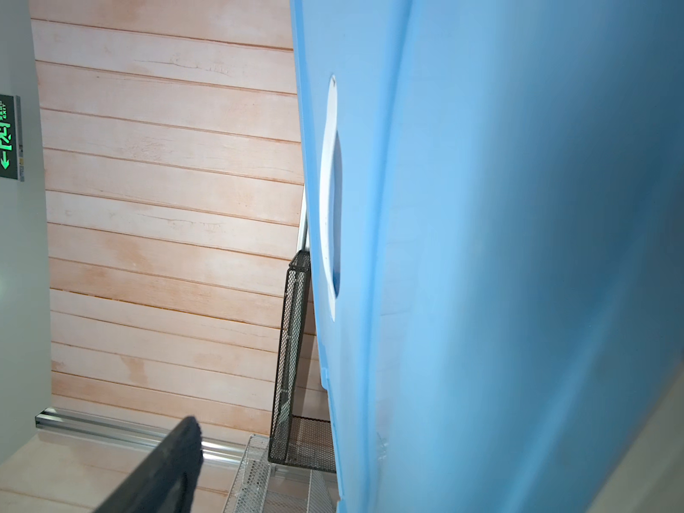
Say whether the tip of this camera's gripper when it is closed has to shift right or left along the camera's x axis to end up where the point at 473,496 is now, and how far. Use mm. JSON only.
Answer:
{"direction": "right", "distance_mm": 41}

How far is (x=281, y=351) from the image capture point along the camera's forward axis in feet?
1.454

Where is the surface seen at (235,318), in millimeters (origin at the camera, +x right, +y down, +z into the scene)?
(-229, 124, 588)

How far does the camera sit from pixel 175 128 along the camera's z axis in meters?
0.520

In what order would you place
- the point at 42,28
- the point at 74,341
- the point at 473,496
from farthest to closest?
the point at 74,341 → the point at 42,28 → the point at 473,496

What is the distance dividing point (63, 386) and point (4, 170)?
3.716ft

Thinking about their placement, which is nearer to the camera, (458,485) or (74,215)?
(458,485)

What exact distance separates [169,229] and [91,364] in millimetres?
361

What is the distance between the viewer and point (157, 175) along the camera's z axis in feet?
1.749

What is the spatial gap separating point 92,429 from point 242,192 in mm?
610

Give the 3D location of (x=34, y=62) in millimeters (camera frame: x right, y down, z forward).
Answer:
(-581, -344, 486)

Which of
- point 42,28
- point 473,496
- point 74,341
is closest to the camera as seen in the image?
point 473,496

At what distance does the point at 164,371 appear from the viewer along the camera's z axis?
0.600m

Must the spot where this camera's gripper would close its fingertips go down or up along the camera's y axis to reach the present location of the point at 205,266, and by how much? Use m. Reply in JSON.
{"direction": "up", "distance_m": 0.033}

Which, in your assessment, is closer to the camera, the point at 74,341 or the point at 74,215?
the point at 74,215

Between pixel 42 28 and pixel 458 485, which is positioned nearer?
pixel 458 485

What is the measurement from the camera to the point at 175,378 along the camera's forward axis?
1.983 feet

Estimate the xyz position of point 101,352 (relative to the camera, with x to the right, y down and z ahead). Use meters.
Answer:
(-0.549, 0.203, 0.588)

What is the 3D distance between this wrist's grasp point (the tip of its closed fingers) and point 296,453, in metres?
0.493

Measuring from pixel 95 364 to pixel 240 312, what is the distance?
36.8 cm

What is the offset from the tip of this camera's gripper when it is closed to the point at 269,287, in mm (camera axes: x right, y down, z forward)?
(-140, 8, 486)

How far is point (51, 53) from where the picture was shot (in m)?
0.485

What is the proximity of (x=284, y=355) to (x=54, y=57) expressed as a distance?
0.669 m

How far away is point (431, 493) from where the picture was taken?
8.2cm

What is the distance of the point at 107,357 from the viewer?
0.591 m

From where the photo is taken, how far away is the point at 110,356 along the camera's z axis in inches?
23.27

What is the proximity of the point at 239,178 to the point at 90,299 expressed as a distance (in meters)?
0.425
